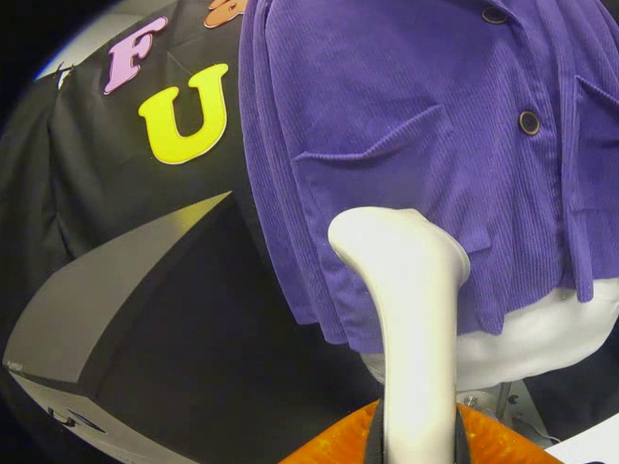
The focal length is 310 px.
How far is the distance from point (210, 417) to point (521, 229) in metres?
0.305

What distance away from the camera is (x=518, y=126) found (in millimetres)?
185

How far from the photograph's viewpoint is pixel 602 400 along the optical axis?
0.465 metres

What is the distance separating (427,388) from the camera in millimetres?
99

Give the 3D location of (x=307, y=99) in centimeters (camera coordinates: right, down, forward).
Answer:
(-1.1, -12.1, 22.9)

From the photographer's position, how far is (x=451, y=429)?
8.6 cm

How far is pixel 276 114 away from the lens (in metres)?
0.244

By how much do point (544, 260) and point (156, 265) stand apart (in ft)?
1.020

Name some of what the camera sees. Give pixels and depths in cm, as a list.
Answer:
- white mannequin torso (548, 334): 23.0 cm
- purple corduroy jacket (445, 123): 21.0 cm
- white garment steamer (412, 329): 11.6 cm

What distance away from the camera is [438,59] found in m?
0.197

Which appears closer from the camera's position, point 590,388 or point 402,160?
point 402,160

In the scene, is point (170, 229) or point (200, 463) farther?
point (170, 229)

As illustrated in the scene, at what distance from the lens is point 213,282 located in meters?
0.279

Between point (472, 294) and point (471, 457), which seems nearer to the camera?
point (471, 457)

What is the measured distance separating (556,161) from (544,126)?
3.7cm

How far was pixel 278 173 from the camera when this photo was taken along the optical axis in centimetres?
26.0

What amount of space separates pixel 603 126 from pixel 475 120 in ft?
0.392

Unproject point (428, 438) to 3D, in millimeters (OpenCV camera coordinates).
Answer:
(38, 88, 84)
